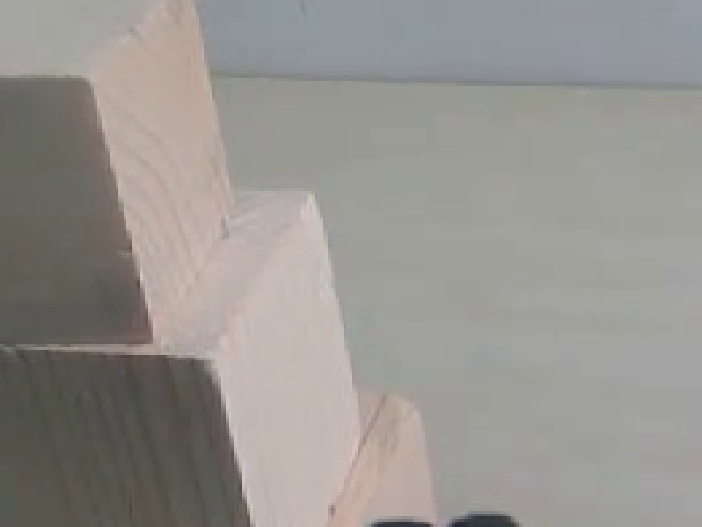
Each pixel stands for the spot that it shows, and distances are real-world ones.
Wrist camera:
Pixel (665, 471) to pixel (211, 514), how far? -> About 10.8 in.
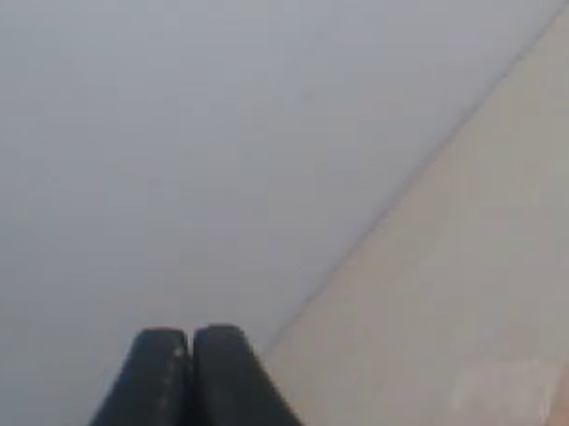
Pixel (385, 119) to pixel (459, 357), how far? -> About 9.4 in.
